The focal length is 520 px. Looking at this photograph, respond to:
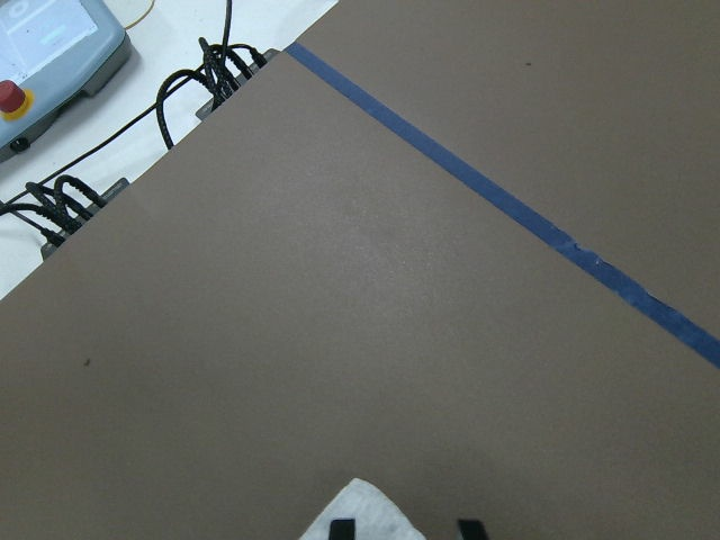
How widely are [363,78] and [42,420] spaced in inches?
10.49

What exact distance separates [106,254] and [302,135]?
137mm

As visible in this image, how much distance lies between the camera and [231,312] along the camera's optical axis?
277 mm

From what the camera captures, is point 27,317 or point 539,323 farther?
point 27,317

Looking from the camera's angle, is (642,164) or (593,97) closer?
(642,164)

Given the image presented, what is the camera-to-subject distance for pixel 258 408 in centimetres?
25.1

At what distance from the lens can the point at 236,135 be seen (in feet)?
1.071

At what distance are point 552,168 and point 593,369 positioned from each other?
105 mm

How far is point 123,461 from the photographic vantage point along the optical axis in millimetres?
257

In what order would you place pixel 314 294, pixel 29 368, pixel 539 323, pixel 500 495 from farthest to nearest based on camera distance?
pixel 29 368
pixel 314 294
pixel 539 323
pixel 500 495

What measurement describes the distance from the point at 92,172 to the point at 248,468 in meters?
0.362

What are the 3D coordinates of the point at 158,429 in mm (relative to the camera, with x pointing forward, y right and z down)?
(259, -101, 80)

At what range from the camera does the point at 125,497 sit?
0.816ft

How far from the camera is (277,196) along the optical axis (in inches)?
11.83

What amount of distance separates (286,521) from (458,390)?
0.095 m

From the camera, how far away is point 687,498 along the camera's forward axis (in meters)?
0.198

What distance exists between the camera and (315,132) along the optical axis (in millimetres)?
313

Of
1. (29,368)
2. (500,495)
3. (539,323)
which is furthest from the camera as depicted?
(29,368)

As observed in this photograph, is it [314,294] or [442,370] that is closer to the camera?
[442,370]

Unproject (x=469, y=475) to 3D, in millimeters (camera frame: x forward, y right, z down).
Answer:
(219, 46, 87)

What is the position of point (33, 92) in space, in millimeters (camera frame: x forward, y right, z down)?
(500, -317, -169)

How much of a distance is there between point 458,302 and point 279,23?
371 millimetres

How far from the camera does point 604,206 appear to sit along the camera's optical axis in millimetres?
253
